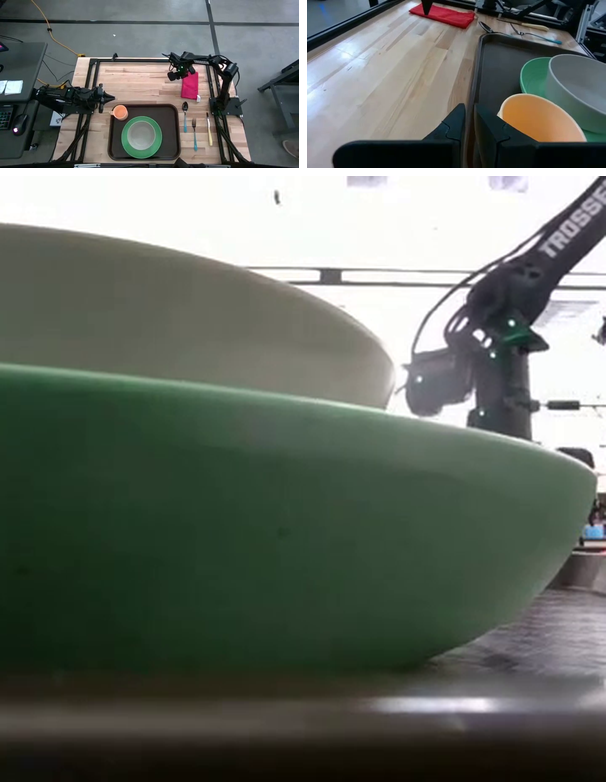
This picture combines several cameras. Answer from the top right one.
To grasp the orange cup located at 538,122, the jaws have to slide right.
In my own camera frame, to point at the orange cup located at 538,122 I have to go down.
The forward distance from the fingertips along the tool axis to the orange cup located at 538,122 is 6 cm.
